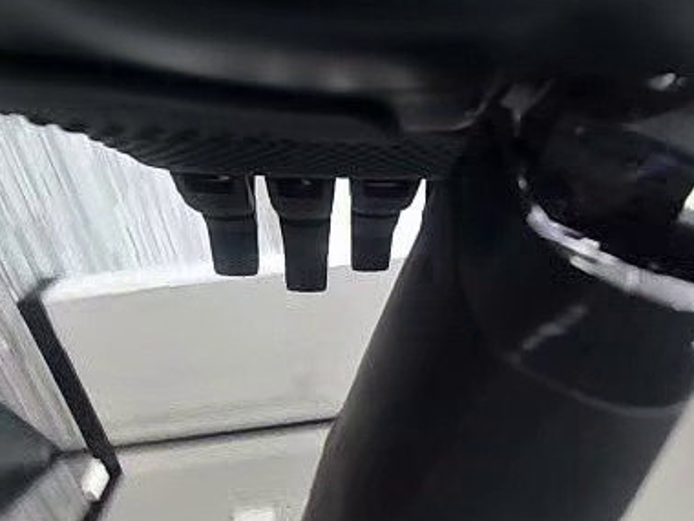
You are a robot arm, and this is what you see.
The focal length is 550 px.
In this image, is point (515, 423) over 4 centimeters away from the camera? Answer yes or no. yes
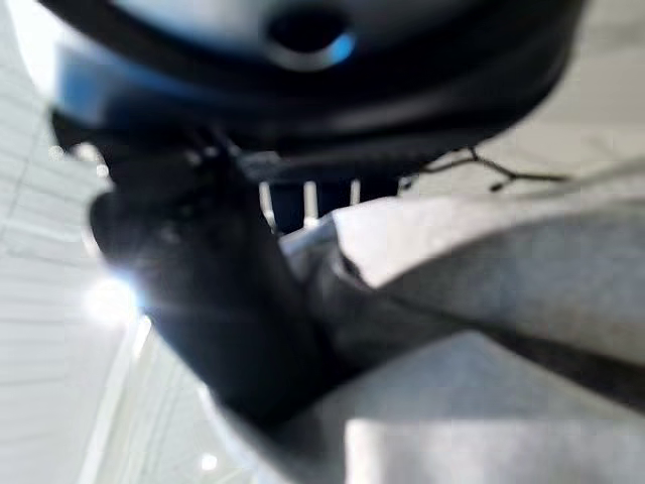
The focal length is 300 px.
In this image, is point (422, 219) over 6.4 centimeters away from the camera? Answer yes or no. yes
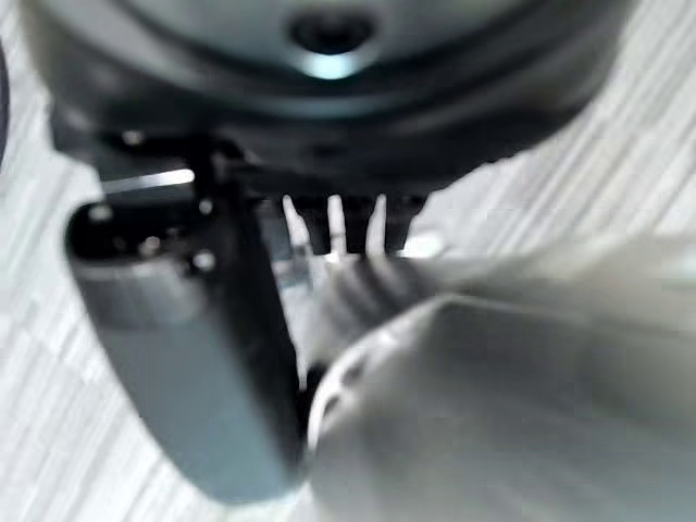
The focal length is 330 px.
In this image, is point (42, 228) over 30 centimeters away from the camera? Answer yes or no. yes
